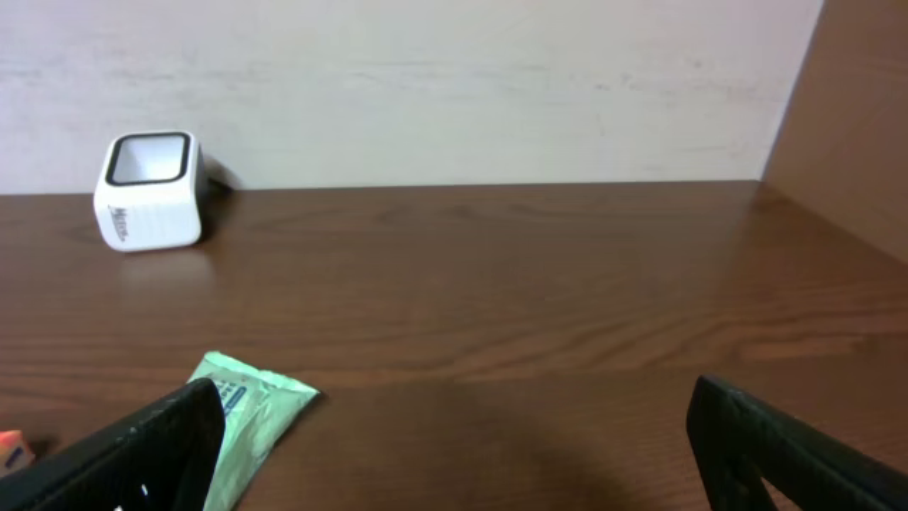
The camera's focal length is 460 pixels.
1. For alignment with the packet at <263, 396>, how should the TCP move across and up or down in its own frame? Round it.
0.11m left, 0.12m down.
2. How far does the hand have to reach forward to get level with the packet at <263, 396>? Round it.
~0.14m.
